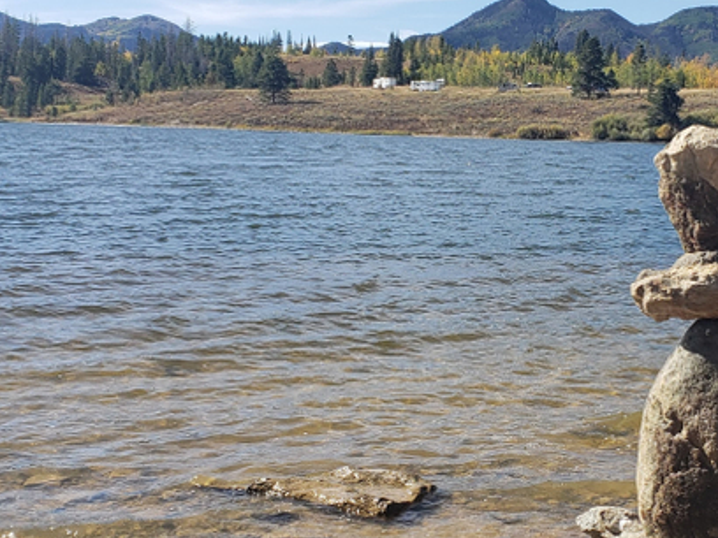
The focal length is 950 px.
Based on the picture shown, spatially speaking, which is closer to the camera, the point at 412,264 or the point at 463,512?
the point at 463,512

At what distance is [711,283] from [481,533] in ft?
13.1

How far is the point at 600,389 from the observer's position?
1324 cm

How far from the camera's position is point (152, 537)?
8.61m

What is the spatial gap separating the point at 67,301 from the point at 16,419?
7.71 m

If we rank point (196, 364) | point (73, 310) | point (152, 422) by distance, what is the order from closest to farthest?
point (152, 422) < point (196, 364) < point (73, 310)

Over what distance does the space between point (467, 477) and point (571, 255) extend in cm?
1869

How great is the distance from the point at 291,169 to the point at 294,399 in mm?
56139

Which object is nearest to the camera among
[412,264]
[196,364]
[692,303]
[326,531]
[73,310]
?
[692,303]

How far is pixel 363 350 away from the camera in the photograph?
15.7 metres

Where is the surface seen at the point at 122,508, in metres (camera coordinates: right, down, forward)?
(-2.11, 2.21, 9.30)

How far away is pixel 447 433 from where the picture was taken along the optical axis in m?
11.5

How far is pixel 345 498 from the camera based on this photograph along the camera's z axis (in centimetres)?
924

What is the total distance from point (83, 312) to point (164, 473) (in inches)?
361

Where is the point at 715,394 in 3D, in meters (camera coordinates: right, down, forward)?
(2.09, 0.75, 5.33)

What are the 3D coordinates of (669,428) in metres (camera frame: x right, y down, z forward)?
(1.87, 0.97, 5.51)

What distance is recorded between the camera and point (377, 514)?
29.2 feet

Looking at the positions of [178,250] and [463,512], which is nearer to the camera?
[463,512]

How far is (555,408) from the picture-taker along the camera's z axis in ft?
40.5

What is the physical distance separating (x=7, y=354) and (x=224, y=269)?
886cm

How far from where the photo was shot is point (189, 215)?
37310 mm

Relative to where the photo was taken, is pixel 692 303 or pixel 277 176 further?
pixel 277 176

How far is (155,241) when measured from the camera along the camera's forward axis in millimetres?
29312
